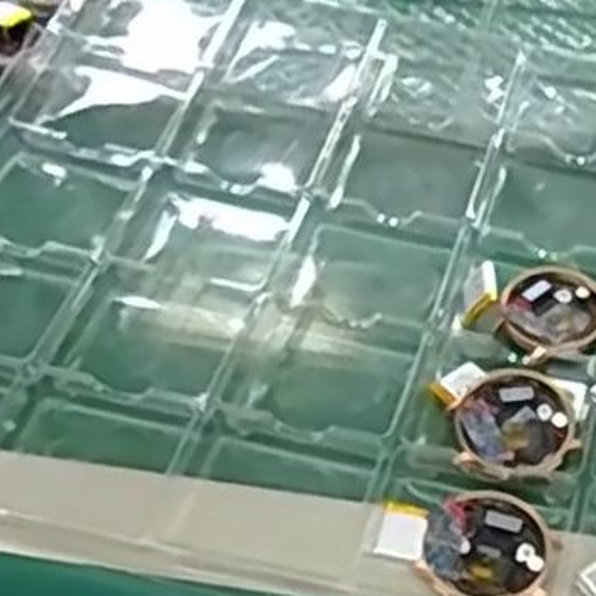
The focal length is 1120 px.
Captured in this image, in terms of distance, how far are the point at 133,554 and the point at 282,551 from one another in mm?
52

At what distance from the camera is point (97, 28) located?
23.10 inches

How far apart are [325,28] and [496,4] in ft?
0.327

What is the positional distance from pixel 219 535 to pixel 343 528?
0.044 metres

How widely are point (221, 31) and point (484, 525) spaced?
0.288 metres

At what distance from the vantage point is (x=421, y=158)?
1.746ft

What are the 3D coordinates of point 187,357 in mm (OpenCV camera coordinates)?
(-44, 24, 465)

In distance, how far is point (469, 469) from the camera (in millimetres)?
405

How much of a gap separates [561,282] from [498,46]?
0.176 m

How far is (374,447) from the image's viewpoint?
1.346 ft

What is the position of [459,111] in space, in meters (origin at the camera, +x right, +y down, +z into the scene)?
(0.079, -0.091, 0.546)

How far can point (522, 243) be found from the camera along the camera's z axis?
1.542 ft

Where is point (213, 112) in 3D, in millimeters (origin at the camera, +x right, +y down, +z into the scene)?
(-39, -88, 553)

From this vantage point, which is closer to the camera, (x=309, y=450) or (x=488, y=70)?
(x=309, y=450)

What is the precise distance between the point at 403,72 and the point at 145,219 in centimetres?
15.1

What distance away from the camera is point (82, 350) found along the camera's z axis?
475 mm

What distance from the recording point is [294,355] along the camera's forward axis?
0.478 metres

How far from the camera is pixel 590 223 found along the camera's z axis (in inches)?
19.35

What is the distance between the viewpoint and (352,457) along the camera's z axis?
41.0 cm
